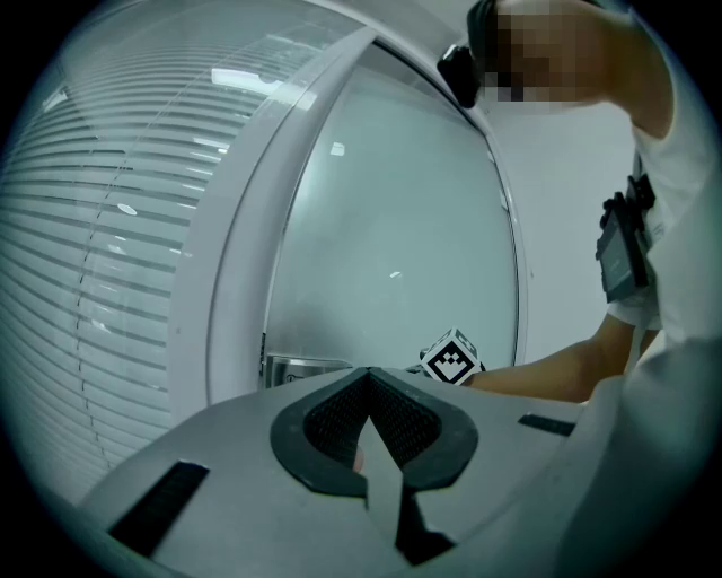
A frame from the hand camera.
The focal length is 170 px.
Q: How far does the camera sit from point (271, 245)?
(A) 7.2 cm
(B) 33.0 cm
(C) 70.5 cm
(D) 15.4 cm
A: D
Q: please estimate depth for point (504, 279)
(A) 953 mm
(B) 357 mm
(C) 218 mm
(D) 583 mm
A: D
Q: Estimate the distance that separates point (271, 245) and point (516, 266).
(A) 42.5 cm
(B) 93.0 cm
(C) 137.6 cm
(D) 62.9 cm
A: B
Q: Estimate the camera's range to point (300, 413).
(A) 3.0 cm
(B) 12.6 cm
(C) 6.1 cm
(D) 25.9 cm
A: C
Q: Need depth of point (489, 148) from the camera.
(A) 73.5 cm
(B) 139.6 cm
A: A
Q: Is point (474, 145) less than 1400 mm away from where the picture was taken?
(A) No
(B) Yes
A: B
